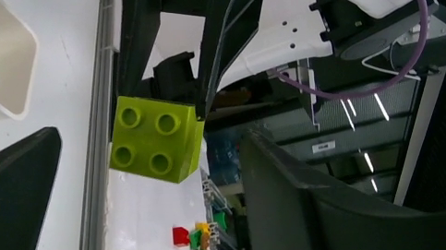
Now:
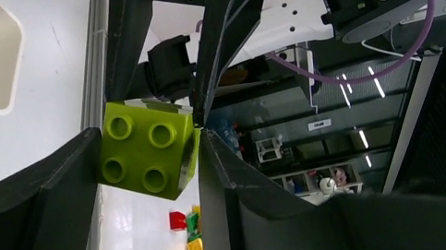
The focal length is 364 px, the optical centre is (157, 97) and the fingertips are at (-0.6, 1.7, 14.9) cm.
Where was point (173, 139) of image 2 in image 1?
[177, 128]
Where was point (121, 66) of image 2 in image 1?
[132, 66]
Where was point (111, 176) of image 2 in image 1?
[121, 161]
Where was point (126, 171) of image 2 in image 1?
[134, 156]
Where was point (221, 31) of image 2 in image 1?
[220, 33]
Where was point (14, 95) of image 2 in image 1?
[28, 101]
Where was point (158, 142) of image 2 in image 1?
[163, 130]
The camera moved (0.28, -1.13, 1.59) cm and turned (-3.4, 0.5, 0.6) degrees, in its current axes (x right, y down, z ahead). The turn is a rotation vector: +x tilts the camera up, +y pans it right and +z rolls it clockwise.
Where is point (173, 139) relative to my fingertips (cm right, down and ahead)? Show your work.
Same point in image 1: (177, 128)
Lens distortion: small
Without the rotation = (177, 128) rotated by (3.4, -0.5, -0.6) degrees = (174, 106)
Shift in y = 106 - 139 = -33 px
Pixels from centre = 106 - 97 = 9 px
Depth = (focal length * move down - pixels from centre * move ahead) / shift = (364 * (-1.13) - 9 * 1.59) / (-33) = (-411.32 - 14.31) / (-33) = -425.63 / (-33) = 12.9 cm
Right of the camera = (x - centre x) * depth / focal length = (173 - 157) * 12.9 / 364 = 0.6 cm
Down from the camera = (y - centre y) * depth / focal length = (139 - 97) * 12.9 / 364 = 1.5 cm
Offset = (right, down, depth) - fingertips = (0.6, 1.5, 12.9) - (-0.6, 1.7, 14.9) = (1.2, -0.2, -2.0) cm
Between the fingers? maybe
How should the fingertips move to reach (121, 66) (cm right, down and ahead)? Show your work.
Same point in image 1: (132, 66)
Lens distortion: small
Without the rotation = (132, 66) rotated by (3.4, -0.5, -0.6) degrees = (128, 44)
Shift in y = 44 - 66 = -22 px
Pixels from centre = 44 - 97 = -53 px
Depth = (focal length * move down - pixels from centre * move ahead) / shift = (364 * (-1.13) - (-53) * 1.59) / (-22) = (-411.32 - (-84.27)) / (-22) = -327.05 / (-22) = 14.9 cm
Right of the camera = (x - centre x) * depth / focal length = (121 - 157) * 14.9 / 364 = -1.5 cm
Down from the camera = (y - centre y) * depth / focal length = (66 - 97) * 14.9 / 364 = -1.3 cm
Offset = (right, down, depth) - fingertips = (-1.5, -1.3, 14.9) - (-0.6, 1.7, 14.9) = (-0.9, -3.0, 0.0) cm
Between the fingers? no
